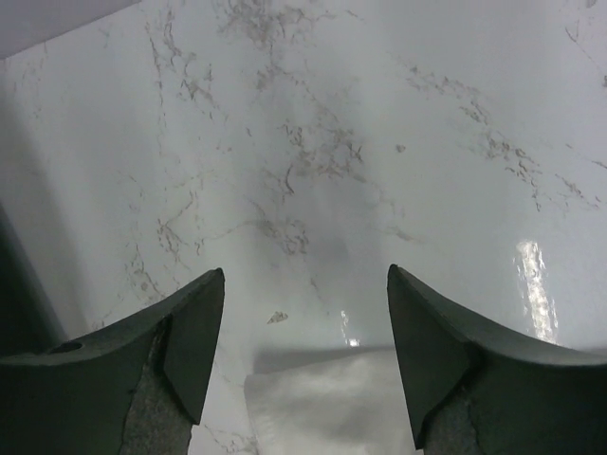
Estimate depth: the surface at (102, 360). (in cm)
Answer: approx. 6.2cm
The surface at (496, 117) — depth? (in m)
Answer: approx. 0.159m
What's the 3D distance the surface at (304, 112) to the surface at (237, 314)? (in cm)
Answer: approx. 10.9cm
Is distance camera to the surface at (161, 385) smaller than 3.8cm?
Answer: nope
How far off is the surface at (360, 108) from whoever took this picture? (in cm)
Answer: approx. 16.9cm
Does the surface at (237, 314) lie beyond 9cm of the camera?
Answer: yep
